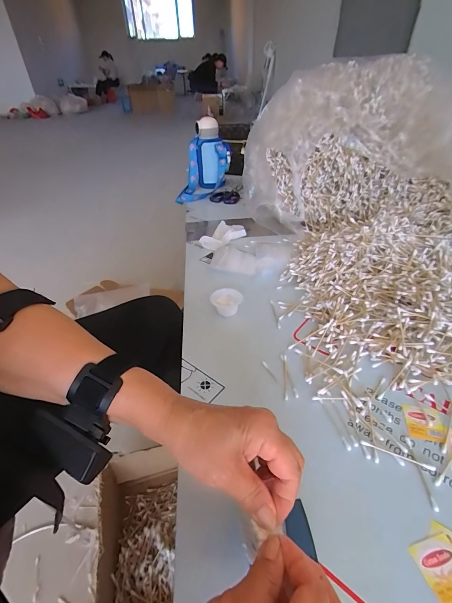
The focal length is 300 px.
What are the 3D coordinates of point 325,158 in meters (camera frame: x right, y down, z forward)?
(0.229, -0.328, 0.694)

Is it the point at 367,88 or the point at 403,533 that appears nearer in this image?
the point at 403,533

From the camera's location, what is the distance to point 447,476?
311mm

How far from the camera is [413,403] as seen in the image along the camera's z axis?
1.241 ft

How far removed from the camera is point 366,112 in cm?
65.0

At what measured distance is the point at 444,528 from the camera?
276mm

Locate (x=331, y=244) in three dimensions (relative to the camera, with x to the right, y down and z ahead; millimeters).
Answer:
(200, -109, 573)

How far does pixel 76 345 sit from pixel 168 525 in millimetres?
552

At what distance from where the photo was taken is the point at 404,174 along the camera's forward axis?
67.4 centimetres

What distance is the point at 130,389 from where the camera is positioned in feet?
0.80

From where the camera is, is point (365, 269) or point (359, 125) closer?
point (365, 269)

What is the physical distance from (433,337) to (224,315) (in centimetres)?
31.1

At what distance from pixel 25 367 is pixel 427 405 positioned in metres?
0.44

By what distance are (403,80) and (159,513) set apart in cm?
108.2

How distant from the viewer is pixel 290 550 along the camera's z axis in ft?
0.68

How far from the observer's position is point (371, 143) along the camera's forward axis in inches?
25.80

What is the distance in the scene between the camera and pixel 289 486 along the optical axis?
22.7 centimetres

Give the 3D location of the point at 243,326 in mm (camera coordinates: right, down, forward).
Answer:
(30, 42, 510)

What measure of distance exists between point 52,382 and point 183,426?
0.375 ft

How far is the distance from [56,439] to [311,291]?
438 mm

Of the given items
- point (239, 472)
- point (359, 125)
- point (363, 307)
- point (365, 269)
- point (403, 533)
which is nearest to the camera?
point (239, 472)

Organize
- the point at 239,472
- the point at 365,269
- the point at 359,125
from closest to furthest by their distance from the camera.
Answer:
1. the point at 239,472
2. the point at 365,269
3. the point at 359,125

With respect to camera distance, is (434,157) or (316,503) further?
(434,157)
